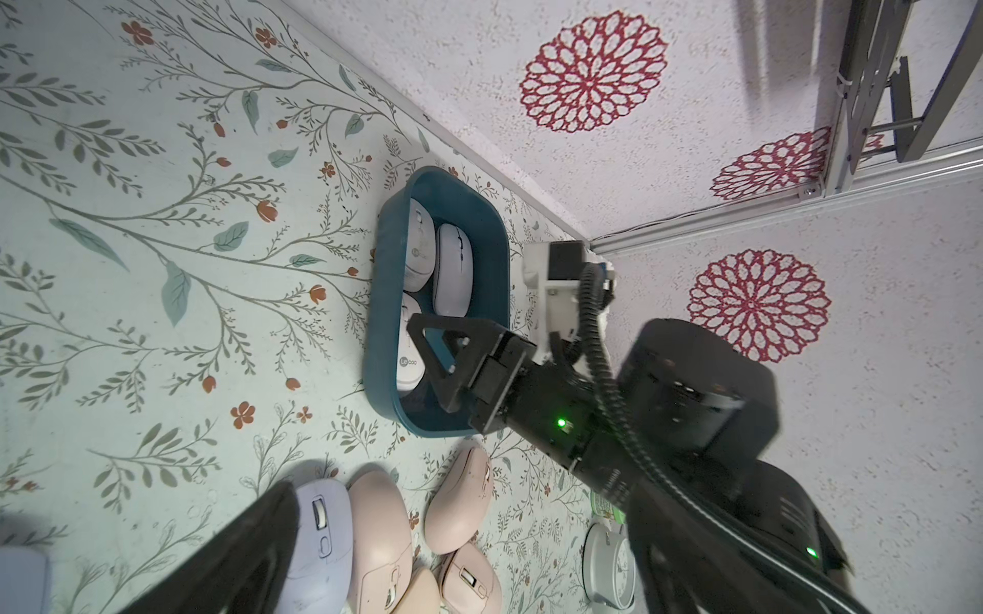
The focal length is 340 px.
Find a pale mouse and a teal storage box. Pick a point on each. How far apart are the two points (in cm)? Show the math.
Pale mouse: pixel (462, 500), depth ~ 36.2 cm
Teal storage box: pixel (455, 205), depth ~ 40.7 cm
Difference across the image ~ 30.3 cm
Depth difference = 40.7 - 36.2 = 4.5 cm
Straight-line distance = sqrt(difference across the image**2 + depth difference**2) = sqrt(30.3**2 + 4.5**2) = 30.6 cm
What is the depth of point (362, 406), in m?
0.318
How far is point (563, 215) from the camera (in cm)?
72.6
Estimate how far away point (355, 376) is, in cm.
31.7
